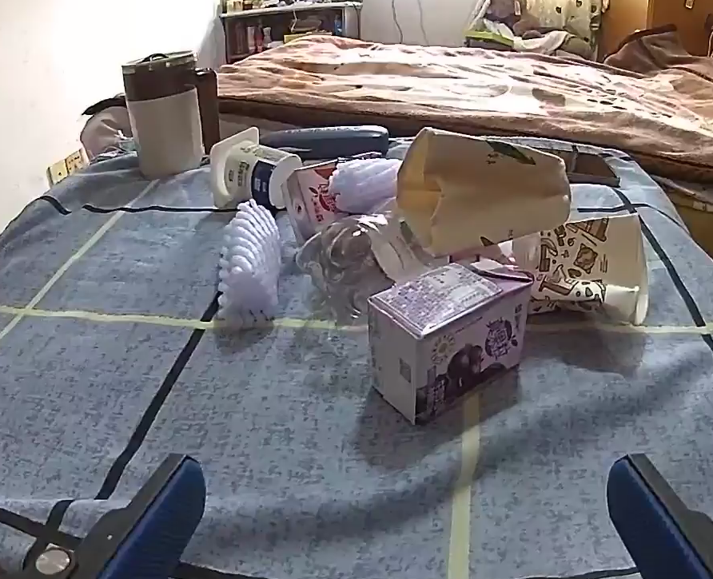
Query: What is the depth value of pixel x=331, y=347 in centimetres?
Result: 26
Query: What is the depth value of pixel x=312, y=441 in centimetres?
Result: 21
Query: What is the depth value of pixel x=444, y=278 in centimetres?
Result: 22
